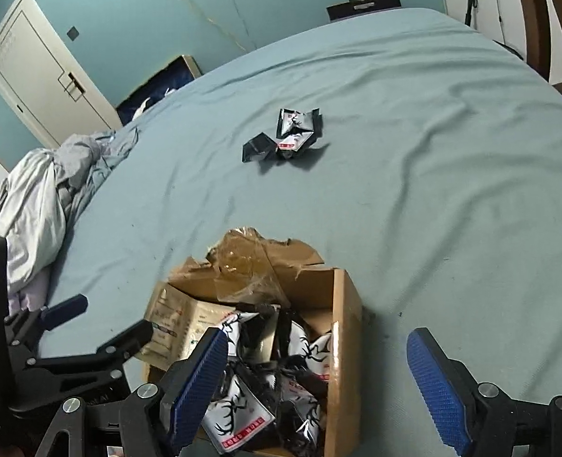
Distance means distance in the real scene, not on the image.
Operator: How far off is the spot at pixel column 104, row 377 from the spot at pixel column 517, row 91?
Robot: About 55.4 centimeters apart.
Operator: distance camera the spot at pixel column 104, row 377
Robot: 12.8 centimeters or so.
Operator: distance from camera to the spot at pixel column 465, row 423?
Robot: Maybe 5.2 centimeters.
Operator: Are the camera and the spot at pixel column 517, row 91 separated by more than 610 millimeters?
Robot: nope
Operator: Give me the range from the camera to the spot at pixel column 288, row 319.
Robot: It's 22.8 centimeters away.
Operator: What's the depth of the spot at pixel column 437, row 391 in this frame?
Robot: Looks like 7.2 centimeters.
